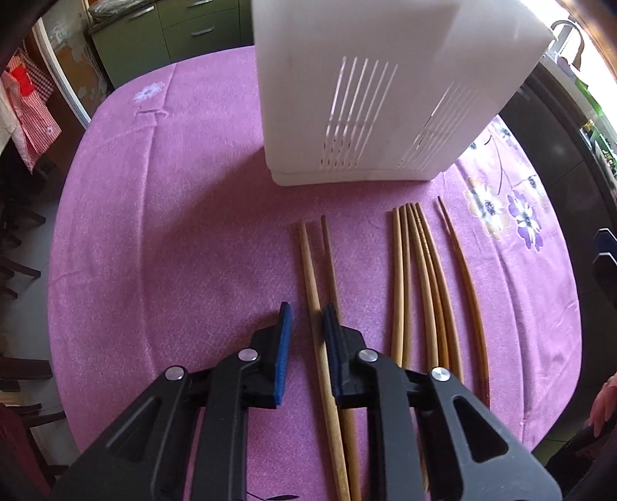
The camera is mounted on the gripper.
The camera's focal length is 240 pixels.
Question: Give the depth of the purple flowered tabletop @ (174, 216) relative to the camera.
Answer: around 5.6 in

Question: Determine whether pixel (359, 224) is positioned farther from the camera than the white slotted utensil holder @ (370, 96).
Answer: yes

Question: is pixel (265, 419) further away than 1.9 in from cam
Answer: yes

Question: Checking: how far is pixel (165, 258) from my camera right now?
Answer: around 5.2 in

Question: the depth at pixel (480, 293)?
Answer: around 5.6 in

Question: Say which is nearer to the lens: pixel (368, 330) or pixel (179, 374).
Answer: pixel (179, 374)

